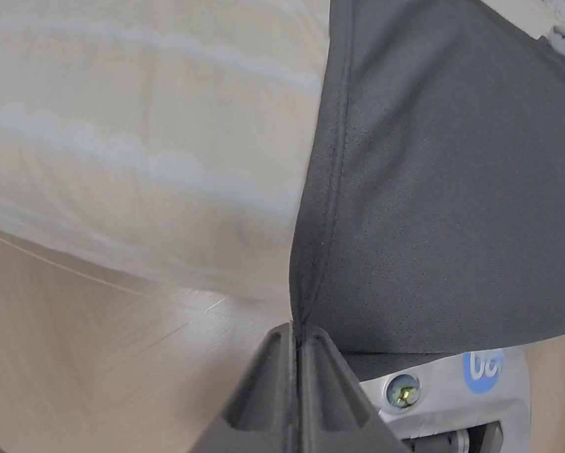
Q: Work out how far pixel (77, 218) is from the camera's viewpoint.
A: 5.2 inches.
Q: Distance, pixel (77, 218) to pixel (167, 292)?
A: 15.5 inches.
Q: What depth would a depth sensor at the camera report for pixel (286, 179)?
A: 4.9 inches.
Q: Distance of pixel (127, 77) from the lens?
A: 4.6 inches.
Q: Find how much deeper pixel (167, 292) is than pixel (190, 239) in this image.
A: 14.1 inches.
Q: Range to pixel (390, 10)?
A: 6.4 inches.
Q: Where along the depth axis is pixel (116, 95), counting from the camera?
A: 4.4 inches.
